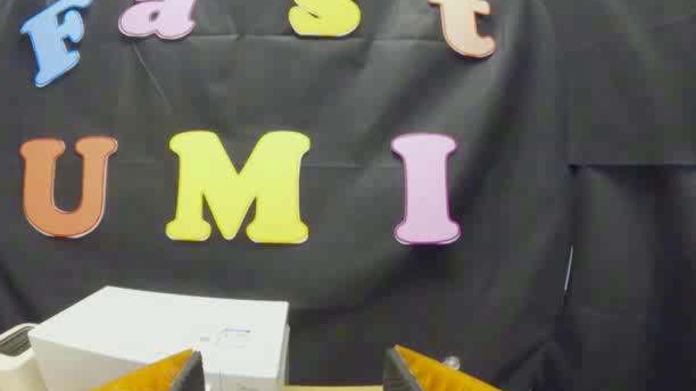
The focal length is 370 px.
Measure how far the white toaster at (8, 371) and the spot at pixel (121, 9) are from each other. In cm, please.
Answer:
111.7 cm
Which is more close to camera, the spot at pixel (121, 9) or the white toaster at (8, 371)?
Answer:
the white toaster at (8, 371)
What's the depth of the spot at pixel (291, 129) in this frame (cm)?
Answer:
89.8 cm
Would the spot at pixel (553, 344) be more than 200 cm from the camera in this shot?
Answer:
no
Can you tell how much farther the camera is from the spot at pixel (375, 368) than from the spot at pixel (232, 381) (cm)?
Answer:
47.7 cm
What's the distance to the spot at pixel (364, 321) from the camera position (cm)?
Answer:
89.2 cm
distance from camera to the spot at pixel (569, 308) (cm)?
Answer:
90.3 cm
